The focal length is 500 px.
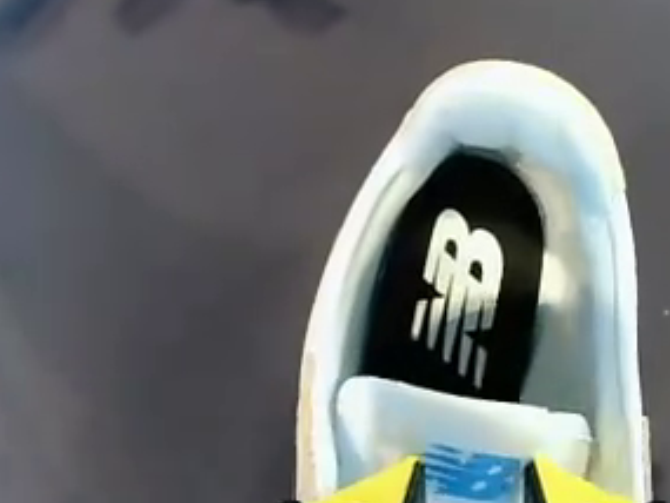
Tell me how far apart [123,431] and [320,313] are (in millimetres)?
175

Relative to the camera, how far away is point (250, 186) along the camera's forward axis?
0.24 metres

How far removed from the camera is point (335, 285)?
128mm

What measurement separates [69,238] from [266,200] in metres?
0.14

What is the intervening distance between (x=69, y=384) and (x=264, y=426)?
0.426 feet

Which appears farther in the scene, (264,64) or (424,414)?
(264,64)

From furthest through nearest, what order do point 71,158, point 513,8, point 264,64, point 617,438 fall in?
point 71,158, point 264,64, point 513,8, point 617,438

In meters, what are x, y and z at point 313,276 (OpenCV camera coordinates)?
(-0.010, 0.011, 0.221)

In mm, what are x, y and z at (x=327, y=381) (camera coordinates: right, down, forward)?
(-3, 32, 121)

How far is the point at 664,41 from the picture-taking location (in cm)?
20.0

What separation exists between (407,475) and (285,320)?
5.03 inches

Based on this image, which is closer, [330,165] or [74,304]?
[330,165]

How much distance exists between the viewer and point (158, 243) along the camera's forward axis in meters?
0.25

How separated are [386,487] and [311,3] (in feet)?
0.81

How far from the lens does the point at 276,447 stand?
8.32 inches

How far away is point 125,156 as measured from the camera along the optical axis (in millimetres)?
268

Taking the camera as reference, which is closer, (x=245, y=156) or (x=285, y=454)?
(x=285, y=454)

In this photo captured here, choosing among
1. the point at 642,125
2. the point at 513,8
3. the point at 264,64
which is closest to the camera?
the point at 642,125

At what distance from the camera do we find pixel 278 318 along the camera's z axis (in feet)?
0.73

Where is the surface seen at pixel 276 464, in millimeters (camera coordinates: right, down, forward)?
(-31, 94, 210)

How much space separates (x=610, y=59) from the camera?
205 millimetres

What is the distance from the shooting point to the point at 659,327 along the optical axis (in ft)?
0.58

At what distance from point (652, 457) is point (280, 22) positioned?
0.29 meters
